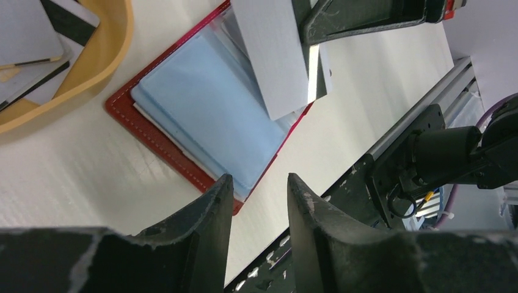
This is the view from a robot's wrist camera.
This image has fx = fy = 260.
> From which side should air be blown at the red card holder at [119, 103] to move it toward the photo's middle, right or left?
Left.
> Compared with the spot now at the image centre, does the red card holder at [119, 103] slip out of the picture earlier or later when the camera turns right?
Earlier.
